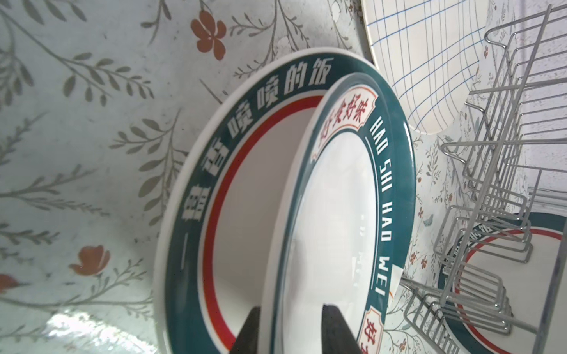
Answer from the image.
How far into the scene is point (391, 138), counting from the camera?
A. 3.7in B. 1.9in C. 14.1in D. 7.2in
D. 7.2in
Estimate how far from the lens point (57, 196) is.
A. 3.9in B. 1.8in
A. 3.9in
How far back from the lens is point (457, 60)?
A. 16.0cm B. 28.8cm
B. 28.8cm
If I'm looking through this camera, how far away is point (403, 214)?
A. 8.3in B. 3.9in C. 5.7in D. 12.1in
A. 8.3in
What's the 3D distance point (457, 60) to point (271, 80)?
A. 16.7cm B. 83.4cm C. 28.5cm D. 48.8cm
C. 28.5cm
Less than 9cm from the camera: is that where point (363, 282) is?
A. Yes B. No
B. No
